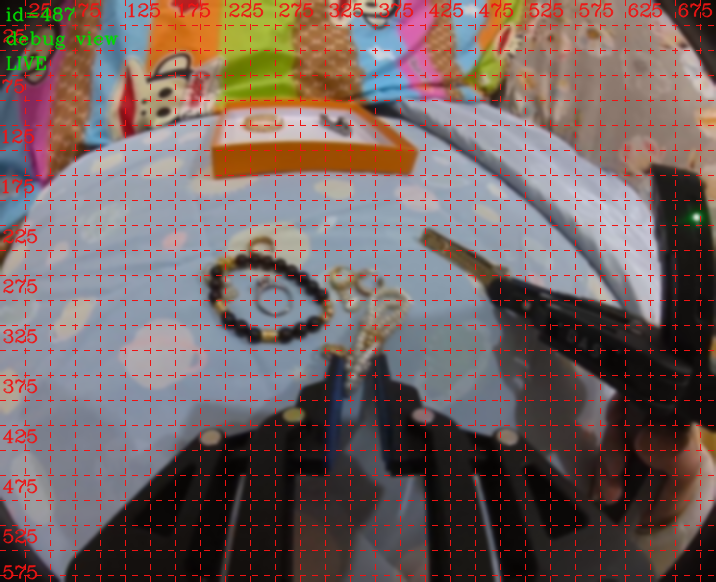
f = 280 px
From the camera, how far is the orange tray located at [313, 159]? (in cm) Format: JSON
{"result_cm": 23.4}
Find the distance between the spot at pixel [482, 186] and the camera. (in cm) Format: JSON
{"result_cm": 31.6}
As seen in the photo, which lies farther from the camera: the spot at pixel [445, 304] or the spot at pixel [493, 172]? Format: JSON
{"result": "spot at pixel [493, 172]"}
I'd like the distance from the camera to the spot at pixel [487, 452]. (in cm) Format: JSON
{"result_cm": 6.3}
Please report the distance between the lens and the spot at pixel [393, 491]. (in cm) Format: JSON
{"result_cm": 9.6}
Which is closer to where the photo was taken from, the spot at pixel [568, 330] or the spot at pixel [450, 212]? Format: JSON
{"result": "spot at pixel [568, 330]"}
